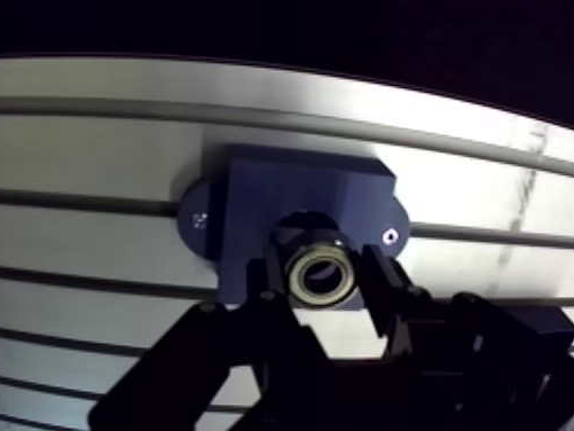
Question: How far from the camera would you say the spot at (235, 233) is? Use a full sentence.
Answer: The distance from the camera to the spot at (235, 233) is 19.6 cm.

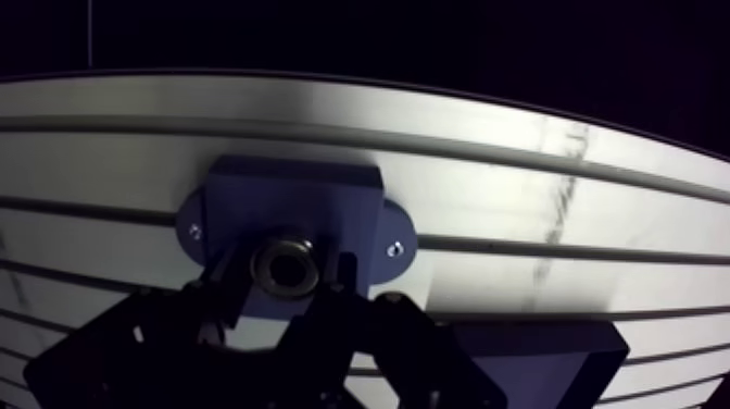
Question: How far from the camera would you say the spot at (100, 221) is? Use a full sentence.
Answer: The distance from the camera to the spot at (100, 221) is 19.8 cm.

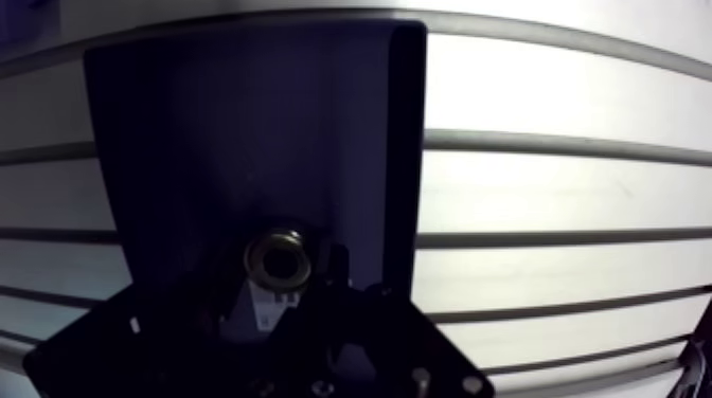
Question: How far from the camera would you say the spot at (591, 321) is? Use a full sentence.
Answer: The distance from the camera to the spot at (591, 321) is 22.0 cm.

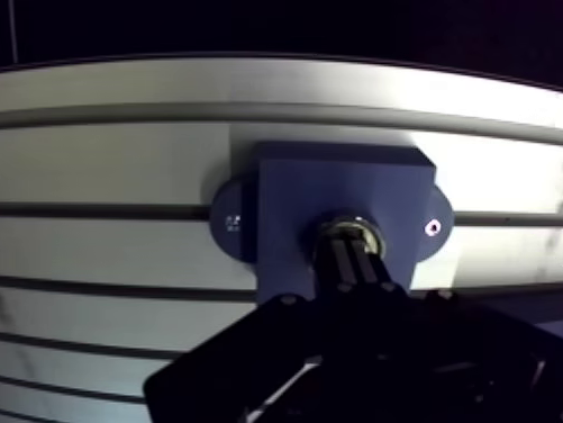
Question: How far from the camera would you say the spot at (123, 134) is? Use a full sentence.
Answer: The distance from the camera to the spot at (123, 134) is 18.6 cm.

